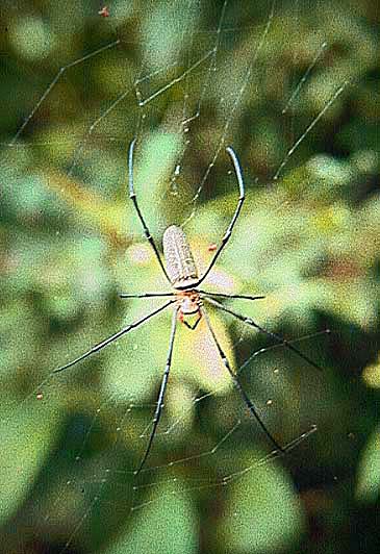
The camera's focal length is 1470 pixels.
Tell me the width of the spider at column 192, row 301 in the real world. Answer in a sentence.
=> To grasp the spider at column 192, row 301, the gripper must open about 9.0 cm.
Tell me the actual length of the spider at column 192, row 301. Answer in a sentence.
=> Physically, the spider at column 192, row 301 is about 14.0 cm in length.
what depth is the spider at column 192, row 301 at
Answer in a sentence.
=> In camera coordinates, the spider at column 192, row 301 has a depth of 63.1 cm.
